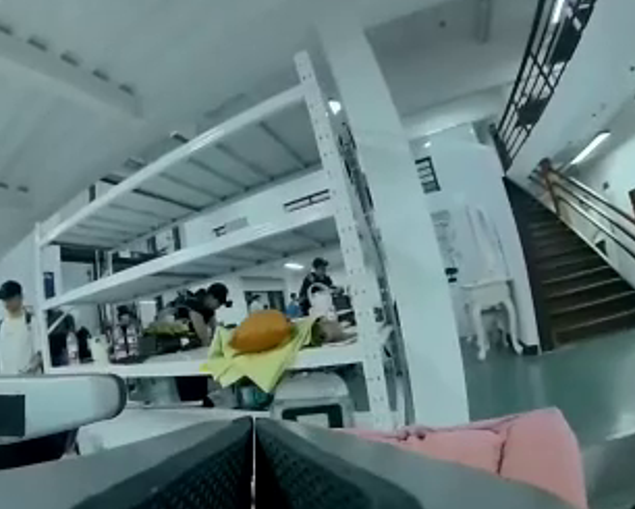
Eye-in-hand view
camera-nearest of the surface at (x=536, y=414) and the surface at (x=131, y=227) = the surface at (x=536, y=414)
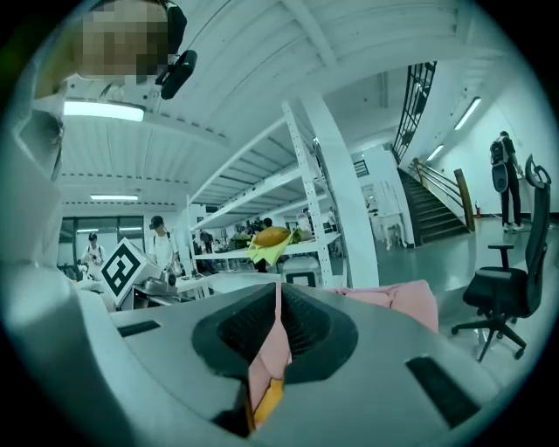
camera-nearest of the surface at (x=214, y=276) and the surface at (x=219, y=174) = the surface at (x=219, y=174)
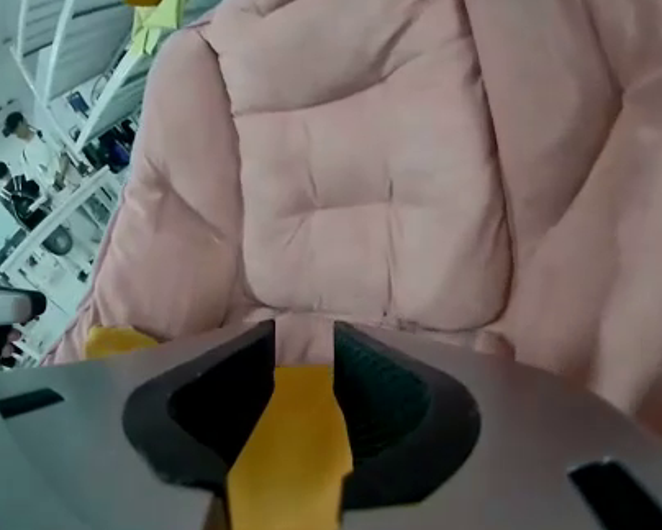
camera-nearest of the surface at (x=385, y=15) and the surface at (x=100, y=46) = the surface at (x=385, y=15)
